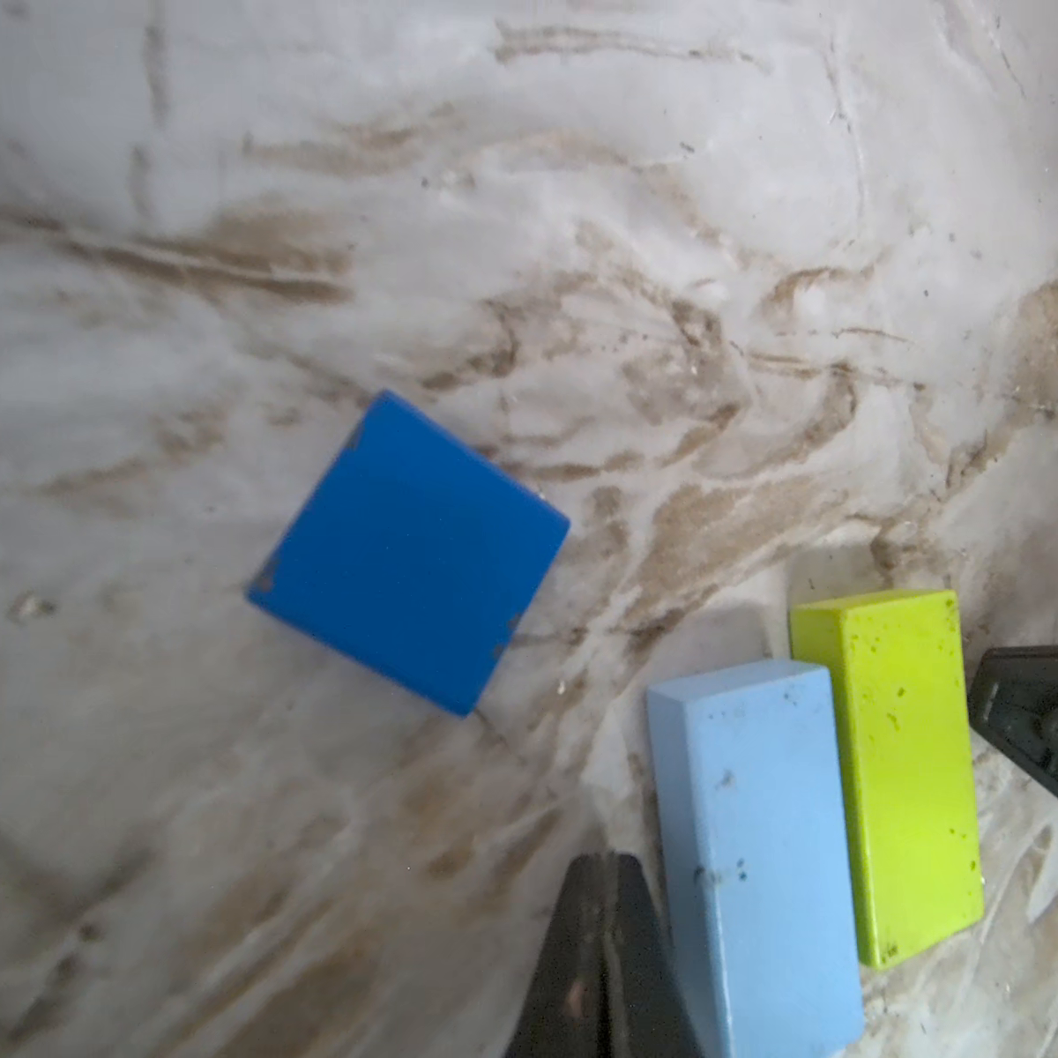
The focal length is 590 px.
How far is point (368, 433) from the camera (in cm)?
7.4
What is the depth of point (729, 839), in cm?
9.4
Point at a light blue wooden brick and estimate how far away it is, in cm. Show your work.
Position in the image: (742, 725)
Endpoints: (665, 872), (846, 854)
Span in pixels = √((846 − 665)² + (872 − 854)²) = 182 px
Actual span ≈ 3.2 cm
Distance = focal length × actual span ÷ span in pixels = 590 × 3.2 ÷ 182 = 10.4 cm
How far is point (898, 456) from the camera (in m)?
0.132
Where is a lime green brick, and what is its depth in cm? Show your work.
Position in the image: (890, 644)
Endpoints: (869, 594), (920, 950)
Span in pixels = √((920 − 869)² + (950 − 594)²) = 360 px
Actual span ≈ 6.2 cm
Distance = focal length × actual span ÷ span in pixels = 590 × 6.2 ÷ 360 = 10.2 cm
